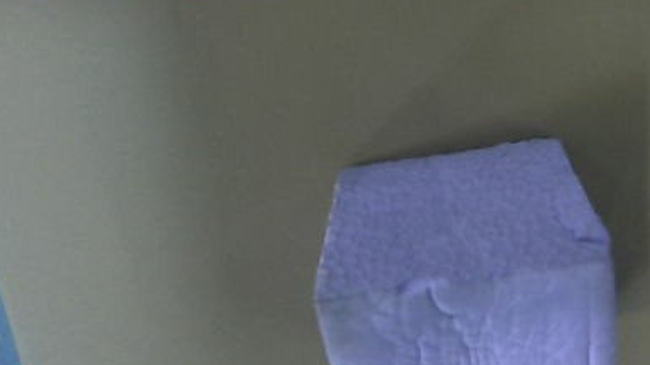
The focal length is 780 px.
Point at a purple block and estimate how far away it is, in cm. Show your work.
Pixel: (475, 330)
Opposite edges: (323, 344), (615, 315)
Span in the image = sqrt((615 - 323)^2 + (344 - 315)^2) = 293 px
True span: about 5.8 cm
Distance = focal length * true span / span in the image = 780 * 5.8 / 293 = 15.4 cm
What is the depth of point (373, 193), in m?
0.189
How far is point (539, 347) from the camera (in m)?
0.154
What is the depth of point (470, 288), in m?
0.149
